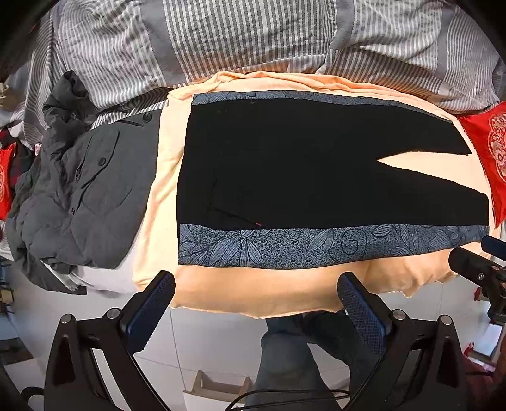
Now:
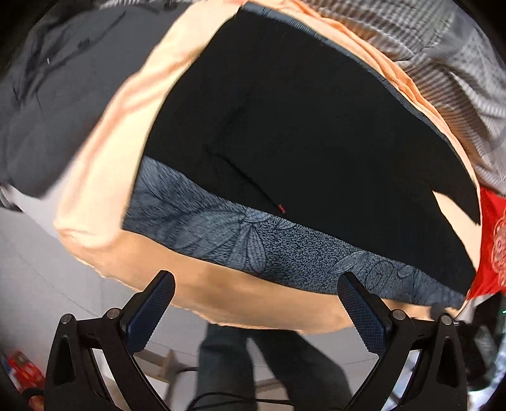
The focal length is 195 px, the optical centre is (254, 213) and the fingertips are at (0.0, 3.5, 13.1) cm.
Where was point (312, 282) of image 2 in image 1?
[298, 261]
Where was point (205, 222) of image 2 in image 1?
[222, 246]
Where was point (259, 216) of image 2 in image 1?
[248, 233]
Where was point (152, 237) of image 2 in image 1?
[197, 263]
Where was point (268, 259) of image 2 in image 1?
[262, 254]
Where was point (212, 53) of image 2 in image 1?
[189, 148]
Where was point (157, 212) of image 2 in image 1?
[195, 249]
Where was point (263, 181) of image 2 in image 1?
[243, 214]
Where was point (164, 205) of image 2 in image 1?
[198, 244]
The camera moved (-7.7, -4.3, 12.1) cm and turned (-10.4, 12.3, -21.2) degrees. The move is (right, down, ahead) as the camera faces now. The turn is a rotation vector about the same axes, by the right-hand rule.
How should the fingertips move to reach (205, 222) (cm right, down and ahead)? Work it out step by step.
Match in image 1: (222, 246)
Lens distortion: small
With the camera's turn undone = (222, 246) rotated by (10.4, -12.3, 21.2) degrees = (174, 189)
Shift in y = 189 - 222 = -33 px
Pixels from centre = 189 - 213 = -24 px
Depth = (focal length × move down - pixels from centre × move ahead) / shift = (195 × (-4.3) - (-24) × 12.1) / (-33) = (-838.5 - (-290.4)) / (-33) = -548.1 / (-33) = 16.6 cm
Right of the camera = (x - centre x) × depth / focal length = (205 - 254) × 16.6 / 195 = -4.2 cm
Down from the camera = (y - centre y) × depth / focal length = (222 - 213) × 16.6 / 195 = 0.8 cm
From the fingertips = (right, down, depth) - fingertips = (-4.2, 0.8, 16.6) - (0.0, 3.5, 13.1) = (-4.2, -2.7, 3.5) cm
Would the fingertips close on that exact spot? no
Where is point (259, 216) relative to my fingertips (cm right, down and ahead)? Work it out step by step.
Match in image 1: (248, 233)
Lens distortion: small
With the camera's turn undone = (248, 233) rotated by (10.4, -12.3, 21.2) degrees = (206, 187)
Shift in x = 206 - 259 = -53 px
Pixels from centre = 206 - 254 = -48 px
Depth = (focal length × move right - pixels from centre × move ahead) / shift = (195 × (-7.7) - (-48) × 12.1) / (-53) = (-1501.5 - (-580.8)) / (-53) = -920.7 / (-53) = 17.4 cm
Right of the camera = (x - centre x) × depth / focal length = (259 - 254) × 17.4 / 195 = 0.4 cm
Down from the camera = (y - centre y) × depth / focal length = (216 - 213) × 17.4 / 195 = 0.3 cm
From the fingertips = (right, down, depth) - fingertips = (0.4, 0.3, 17.4) - (0.0, 3.5, 13.1) = (0.4, -3.2, 4.3) cm
Would the fingertips close on that exact spot? no
